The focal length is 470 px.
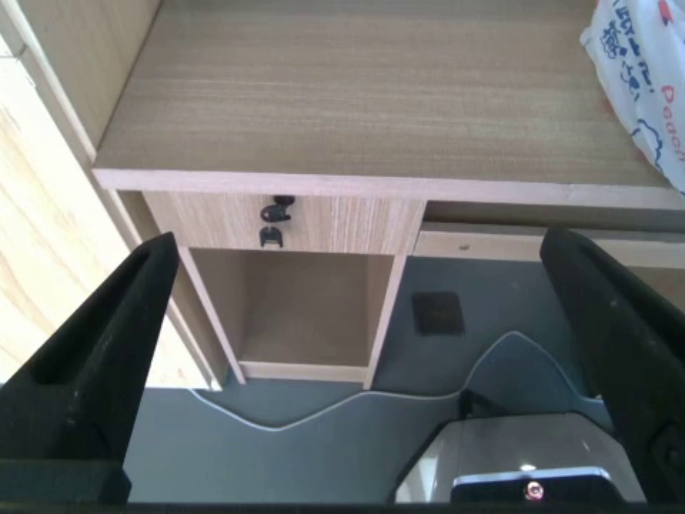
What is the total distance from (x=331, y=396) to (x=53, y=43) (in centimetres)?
83.3

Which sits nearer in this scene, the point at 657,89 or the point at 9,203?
the point at 657,89

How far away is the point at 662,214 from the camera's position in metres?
0.522

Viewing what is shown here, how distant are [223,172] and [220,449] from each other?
28.17 inches

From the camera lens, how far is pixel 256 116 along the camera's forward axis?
0.464 metres

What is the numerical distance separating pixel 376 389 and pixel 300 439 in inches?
7.59

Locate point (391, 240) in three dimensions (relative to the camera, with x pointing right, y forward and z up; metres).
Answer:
(0.054, 0.533, 0.017)

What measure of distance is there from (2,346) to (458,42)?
84.2 centimetres

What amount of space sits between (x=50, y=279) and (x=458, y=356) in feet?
2.724

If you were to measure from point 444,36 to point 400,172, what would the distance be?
0.749 feet

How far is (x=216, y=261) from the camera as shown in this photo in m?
0.713

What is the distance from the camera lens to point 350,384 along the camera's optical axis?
3.392 ft

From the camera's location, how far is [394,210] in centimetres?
48.9

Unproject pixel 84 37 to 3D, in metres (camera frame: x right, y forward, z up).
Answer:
(-0.230, 0.409, 0.195)

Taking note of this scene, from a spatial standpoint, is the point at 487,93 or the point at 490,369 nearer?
the point at 487,93

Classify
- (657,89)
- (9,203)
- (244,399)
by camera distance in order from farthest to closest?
(244,399), (9,203), (657,89)

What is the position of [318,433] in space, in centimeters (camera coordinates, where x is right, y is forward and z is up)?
(-5.0, 97.4, -36.8)

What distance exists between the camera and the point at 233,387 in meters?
1.014

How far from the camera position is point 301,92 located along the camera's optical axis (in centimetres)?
48.9

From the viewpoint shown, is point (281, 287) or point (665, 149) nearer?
point (665, 149)

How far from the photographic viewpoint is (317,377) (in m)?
1.007

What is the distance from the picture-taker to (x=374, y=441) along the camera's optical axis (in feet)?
3.184

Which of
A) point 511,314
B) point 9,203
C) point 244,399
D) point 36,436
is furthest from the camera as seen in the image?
point 511,314
